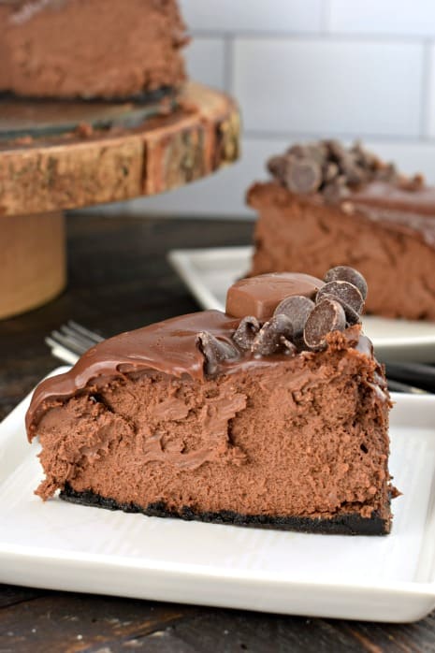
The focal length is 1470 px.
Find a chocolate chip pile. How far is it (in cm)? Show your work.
Pixel: (294, 322)
Opposite edges: (204, 365), (365, 290)
Size in pixels = sqrt((365 - 204)^2 + (365 - 290)^2) = 178 px
Real size: about 5.1 cm
Distance = focal length * real size / size in pixels = 1470 * 5.1 / 178 = 42.1 cm
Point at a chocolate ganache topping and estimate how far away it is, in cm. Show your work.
Pixel: (225, 336)
Opposite edges: (35, 392), (366, 291)
Size in pixels = sqrt((366 - 35)^2 + (392 - 291)^2) = 346 px
Real size: about 10.1 cm
Distance = focal length * real size / size in pixels = 1470 * 10.1 / 346 = 42.9 cm
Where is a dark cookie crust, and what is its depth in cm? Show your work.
Pixel: (237, 518)
Opposite edges: (60, 496), (388, 529)
Size in pixels = sqrt((388 - 60)^2 + (529 - 496)^2) = 330 px
Real size: about 9.7 cm
Distance = focal length * real size / size in pixels = 1470 * 9.7 / 330 = 43.2 cm
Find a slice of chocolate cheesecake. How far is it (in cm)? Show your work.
Pixel: (231, 413)
Opposite edges: (29, 436), (388, 397)
Size in pixels = sqrt((388 - 29)^2 + (436 - 397)^2) = 361 px
Real size: about 10.6 cm
Distance = focal length * real size / size in pixels = 1470 * 10.6 / 361 = 43.2 cm
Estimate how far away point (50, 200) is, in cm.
55.6
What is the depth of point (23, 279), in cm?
64.7
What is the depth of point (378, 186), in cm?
65.1
